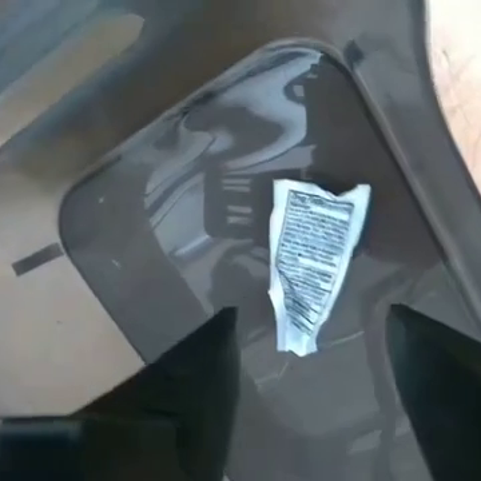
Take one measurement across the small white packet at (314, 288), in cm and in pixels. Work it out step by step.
True span ≈ 5.8 cm
Edge pixels: (311, 352), (321, 188)
Span in pixels = √((321 − 311)² + (352 − 188)²) = 164 px
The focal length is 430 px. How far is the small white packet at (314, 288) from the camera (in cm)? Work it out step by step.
Distance from the camera = focal length × true span / span in pixels = 430 × 5.8 / 164 = 15.2 cm
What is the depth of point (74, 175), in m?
0.154
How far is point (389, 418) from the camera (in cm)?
16.5
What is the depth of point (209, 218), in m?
0.151
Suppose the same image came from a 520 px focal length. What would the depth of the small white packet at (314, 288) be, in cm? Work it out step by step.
Distance from the camera = focal length × true span / span in pixels = 520 × 5.8 / 164 = 18.4 cm
